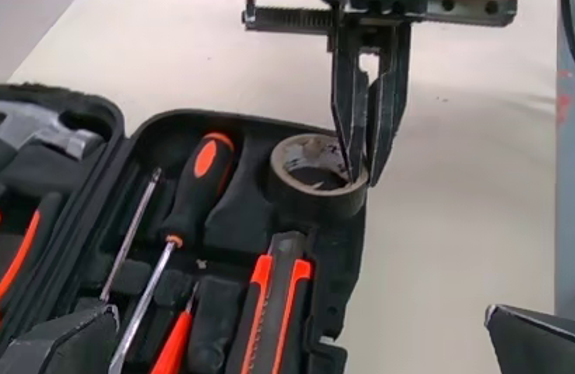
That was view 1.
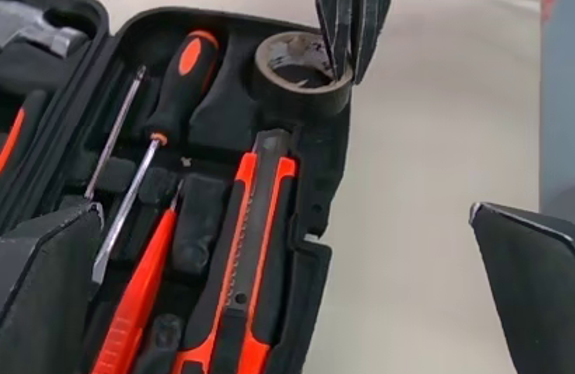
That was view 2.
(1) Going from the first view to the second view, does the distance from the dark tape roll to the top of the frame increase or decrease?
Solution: decrease
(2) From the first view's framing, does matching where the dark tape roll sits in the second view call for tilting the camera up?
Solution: no
